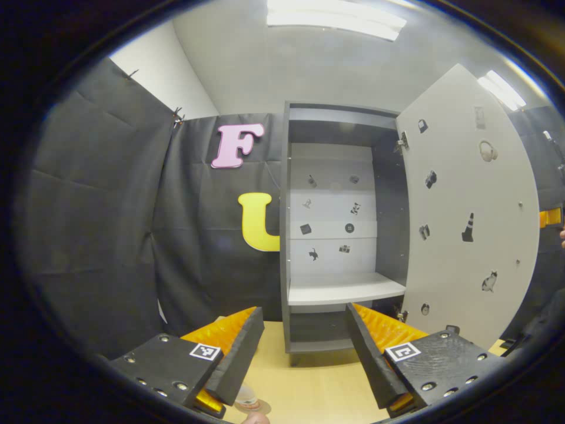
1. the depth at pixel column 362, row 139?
That's 672 millimetres.
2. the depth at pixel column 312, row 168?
That's 786 millimetres.
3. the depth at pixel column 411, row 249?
That's 443 millimetres.
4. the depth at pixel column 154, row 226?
That's 899 millimetres.
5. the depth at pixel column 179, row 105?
That's 1529 millimetres.
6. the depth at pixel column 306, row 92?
That's 2040 millimetres.
